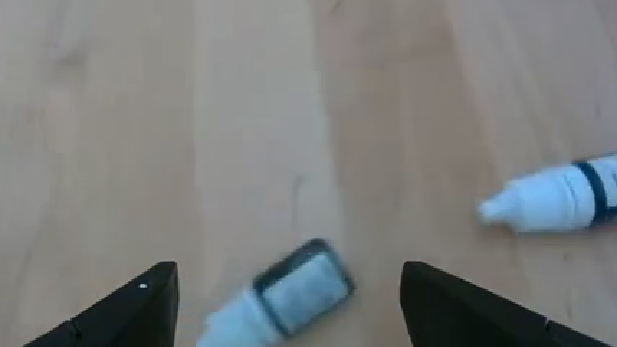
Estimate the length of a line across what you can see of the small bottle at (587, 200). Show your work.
True size ≈ 1.7 cm
Edges: (581, 161), (592, 225)
Apparent size = √((592 - 581)² + (225 - 161)²) = 65 px
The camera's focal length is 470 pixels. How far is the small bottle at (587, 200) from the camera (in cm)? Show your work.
Distance from the camera = focal length × true size / apparent size = 470 × 1.7 / 65 = 12.3 cm
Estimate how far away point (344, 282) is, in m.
0.12
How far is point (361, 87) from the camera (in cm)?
15.7
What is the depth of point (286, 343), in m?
0.13
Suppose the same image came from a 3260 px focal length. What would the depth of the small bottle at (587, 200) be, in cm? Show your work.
Distance from the camera = focal length × true size / apparent size = 3260 × 1.7 / 65 = 85.3 cm
